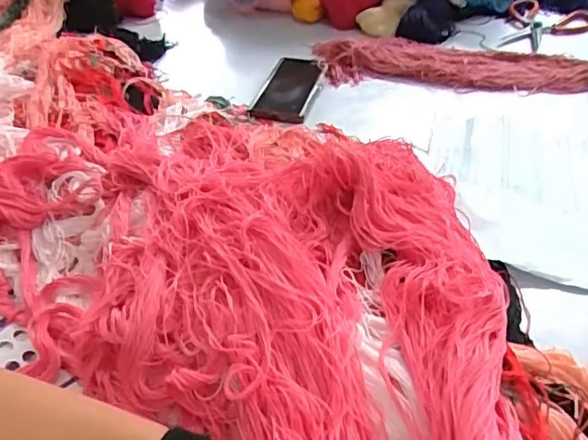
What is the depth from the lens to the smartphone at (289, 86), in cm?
73.6
